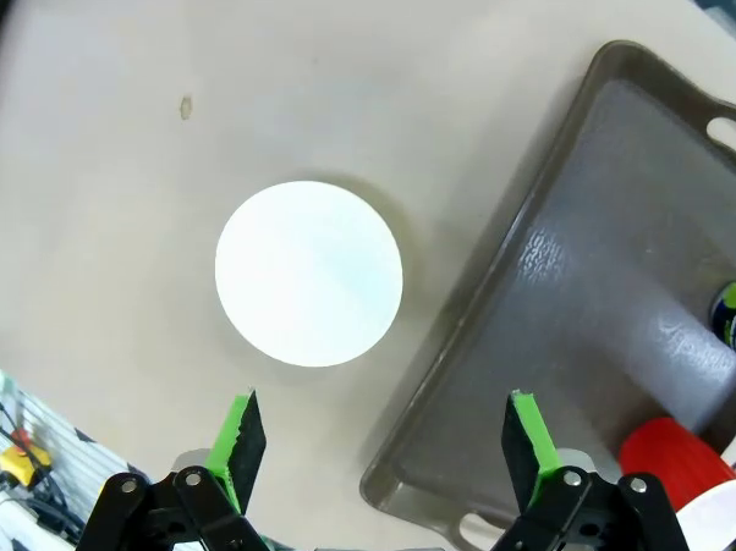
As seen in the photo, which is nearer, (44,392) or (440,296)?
(440,296)

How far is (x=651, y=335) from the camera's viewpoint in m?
0.28

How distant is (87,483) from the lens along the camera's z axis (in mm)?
631

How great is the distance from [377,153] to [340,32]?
87 millimetres

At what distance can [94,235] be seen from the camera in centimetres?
32.9

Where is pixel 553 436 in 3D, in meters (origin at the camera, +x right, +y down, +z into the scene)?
(0.147, 0.128, 0.317)

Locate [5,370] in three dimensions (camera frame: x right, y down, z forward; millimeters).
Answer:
(-434, 112, 396)

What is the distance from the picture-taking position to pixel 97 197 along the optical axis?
31.9cm

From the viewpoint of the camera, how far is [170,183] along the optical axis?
1.010ft

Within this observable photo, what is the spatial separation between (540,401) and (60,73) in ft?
1.59

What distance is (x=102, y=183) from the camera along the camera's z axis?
316 millimetres

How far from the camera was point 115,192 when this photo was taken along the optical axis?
31.6 centimetres

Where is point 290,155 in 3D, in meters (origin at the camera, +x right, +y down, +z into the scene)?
(-0.053, -0.081, 0.292)

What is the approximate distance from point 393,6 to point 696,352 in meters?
0.34

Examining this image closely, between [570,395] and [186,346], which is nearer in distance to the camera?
[570,395]

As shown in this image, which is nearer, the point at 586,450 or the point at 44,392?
the point at 586,450

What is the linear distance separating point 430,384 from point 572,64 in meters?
0.24

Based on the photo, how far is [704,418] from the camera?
0.973ft

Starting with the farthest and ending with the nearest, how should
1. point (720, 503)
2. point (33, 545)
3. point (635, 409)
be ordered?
1. point (33, 545)
2. point (635, 409)
3. point (720, 503)

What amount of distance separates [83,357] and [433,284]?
336 mm

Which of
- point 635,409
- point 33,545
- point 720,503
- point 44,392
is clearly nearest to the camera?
point 720,503

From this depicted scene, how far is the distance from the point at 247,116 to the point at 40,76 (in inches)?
8.89

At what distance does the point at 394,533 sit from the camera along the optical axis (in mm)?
373
